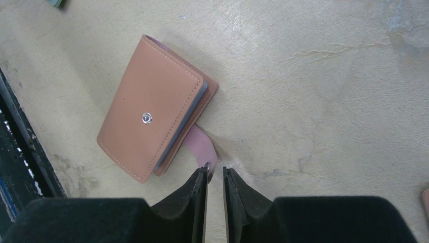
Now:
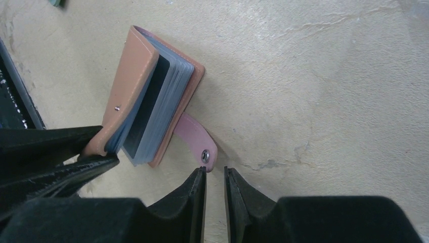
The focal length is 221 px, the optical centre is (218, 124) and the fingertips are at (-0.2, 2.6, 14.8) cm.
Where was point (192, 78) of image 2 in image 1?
[206, 92]
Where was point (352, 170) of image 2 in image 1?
[347, 179]
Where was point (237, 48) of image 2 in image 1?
[248, 66]
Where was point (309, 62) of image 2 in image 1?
[314, 84]
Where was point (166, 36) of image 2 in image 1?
[177, 48]
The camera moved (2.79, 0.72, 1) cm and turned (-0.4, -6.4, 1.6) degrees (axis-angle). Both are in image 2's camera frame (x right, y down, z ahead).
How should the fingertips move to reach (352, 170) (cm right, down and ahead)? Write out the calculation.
In image 1: (347, 179)
Lens distortion: small
Corrected for the turn = (347, 179) rotated by (0.4, 6.4, -1.6) degrees = (384, 177)
Disparity in x = 384 - 352 = 32 px
Pixels from centre = 384 - 218 = 166 px
Depth = (focal length * move right - pixels from centre * move ahead) / disparity = (221 * 2.79 - 166 * 1) / 32 = (616.59 - 166) / 32 = 450.59 / 32 = 14.1 cm
Right of the camera ≈ 8.7 cm
Down from the camera ≈ 3.0 cm
From the fingertips = (right, down, depth) - fingertips = (8.7, 3.0, 14.1) - (-0.2, 2.6, 14.8) = (8.9, 0.4, -0.7) cm
Between the fingers? no
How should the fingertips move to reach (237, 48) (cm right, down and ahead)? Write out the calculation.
In image 1: (248, 66)
Lens distortion: small
Corrected for the turn = (248, 66) rotated by (0.4, 6.4, -1.6) degrees = (272, 62)
Disparity in x = 272 - 237 = 35 px
Pixels from centre = 272 - 218 = 54 px
Depth = (focal length * move right - pixels from centre * move ahead) / disparity = (221 * 2.79 - 54 * 1) / 35 = (616.59 - 54) / 35 = 562.59 / 35 = 16.1 cm
Right of the camera = (x - centre x) * depth / focal length = (237 - 218) * 16.1 / 221 = 1.4 cm
Down from the camera = (y - centre y) * depth / focal length = (48 - 124) * 16.1 / 221 = -5.5 cm
From the fingertips = (right, down, depth) - fingertips = (1.4, -5.5, 16.1) - (-0.2, 2.6, 14.8) = (1.6, -8.1, 1.3) cm
Between the fingers? no
